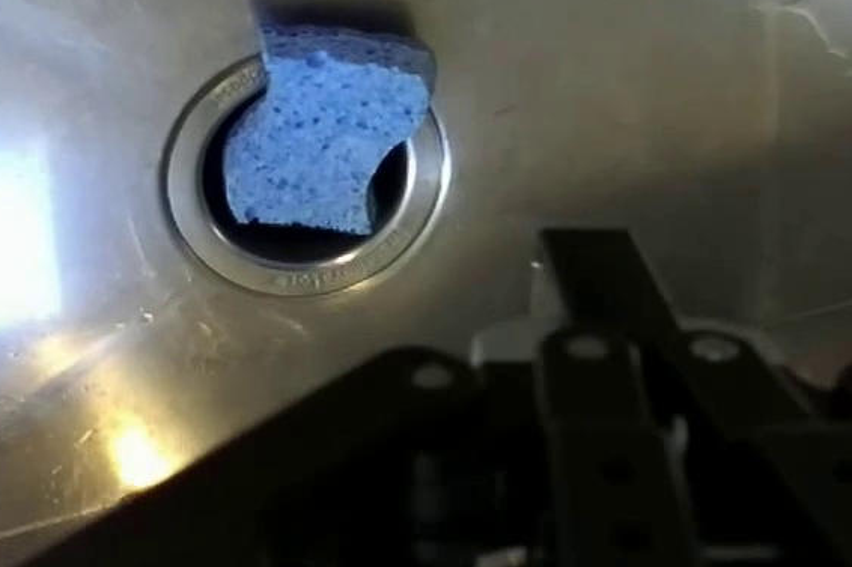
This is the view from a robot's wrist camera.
breadth of the small blue sponge at pixel 351,77:
0.07 meters
range to the small blue sponge at pixel 351,77:
0.42 meters
the drain at pixel 291,262 distance to camera:
0.48 meters
